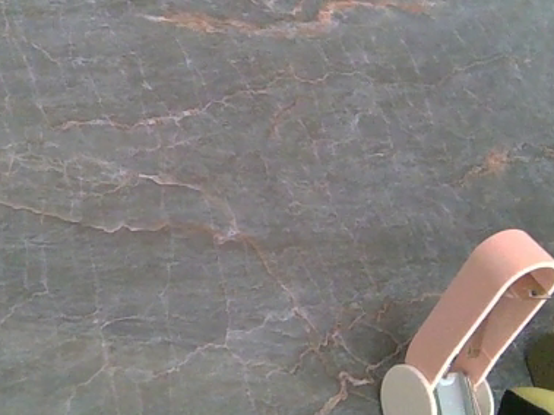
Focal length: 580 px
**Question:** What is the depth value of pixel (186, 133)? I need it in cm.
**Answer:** 22.4cm or so.

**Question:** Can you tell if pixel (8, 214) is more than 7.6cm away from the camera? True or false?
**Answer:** true

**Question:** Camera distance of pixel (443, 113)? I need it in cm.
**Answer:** The camera is 30.2cm from pixel (443, 113).

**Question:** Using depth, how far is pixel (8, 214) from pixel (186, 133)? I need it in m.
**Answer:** Close to 0.076m.

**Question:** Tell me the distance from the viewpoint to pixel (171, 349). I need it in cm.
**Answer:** 18.4cm.

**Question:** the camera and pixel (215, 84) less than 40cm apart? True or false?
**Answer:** true

